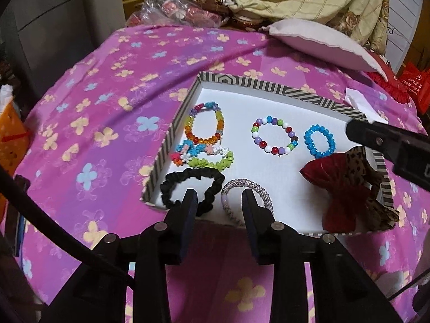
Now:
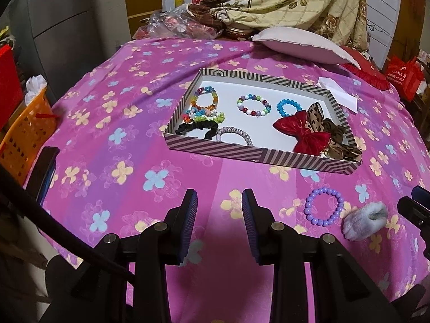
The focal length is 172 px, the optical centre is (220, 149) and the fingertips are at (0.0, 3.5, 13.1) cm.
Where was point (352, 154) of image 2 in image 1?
[387, 218]
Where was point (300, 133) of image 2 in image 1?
[336, 188]
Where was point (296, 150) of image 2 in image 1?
[330, 214]
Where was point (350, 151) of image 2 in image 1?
[386, 214]
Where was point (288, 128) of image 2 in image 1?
[321, 179]
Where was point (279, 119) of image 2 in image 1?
[309, 163]
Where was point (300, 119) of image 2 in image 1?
[338, 166]
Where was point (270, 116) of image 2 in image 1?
[297, 154]
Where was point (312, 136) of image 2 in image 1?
[351, 194]
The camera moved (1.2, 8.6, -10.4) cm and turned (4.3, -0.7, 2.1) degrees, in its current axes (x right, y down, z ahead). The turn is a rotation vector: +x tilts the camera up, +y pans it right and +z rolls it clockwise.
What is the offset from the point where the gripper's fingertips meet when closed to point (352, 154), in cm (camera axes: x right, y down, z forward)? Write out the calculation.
Match in image 1: (387, 218)
Lens distortion: too large to triangulate
Depth by eye ≈ 23.1 cm
Right of the camera ≈ 22.6 cm
Down from the camera ≈ 0.9 cm
Offset = (right, down, depth) − fingertips = (22.6, 0.9, 23.1) − (0.0, 3.5, 13.1) = (22.6, -2.6, 10.0) cm
Would the fingertips close on that exact spot? no
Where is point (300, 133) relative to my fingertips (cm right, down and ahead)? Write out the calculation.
Match in image 1: (336, 188)
Lens distortion: too large to triangulate
Depth by eye ≈ 27.9 cm
Right of the camera ≈ 14.0 cm
Down from the camera ≈ -2.8 cm
Offset = (right, down, depth) − fingertips = (14.0, -2.8, 27.9) − (0.0, 3.5, 13.1) = (14.0, -6.3, 14.8) cm
Would the fingertips close on that exact spot? no
